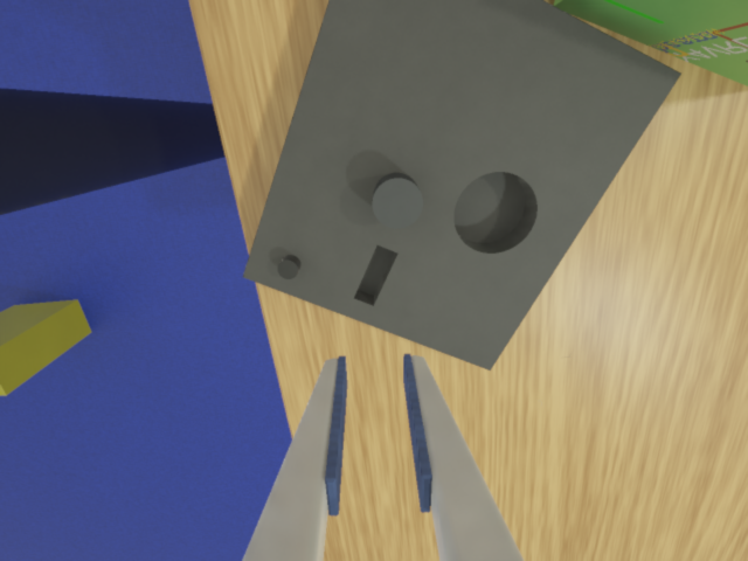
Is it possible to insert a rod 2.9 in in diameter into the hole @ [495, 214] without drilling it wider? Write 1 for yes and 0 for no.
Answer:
0
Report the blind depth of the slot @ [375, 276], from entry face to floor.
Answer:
0.5 in
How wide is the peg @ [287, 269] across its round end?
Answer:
0.4 in
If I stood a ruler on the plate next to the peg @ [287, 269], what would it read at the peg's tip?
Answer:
0.3 in
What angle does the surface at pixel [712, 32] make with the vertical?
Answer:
0 deg
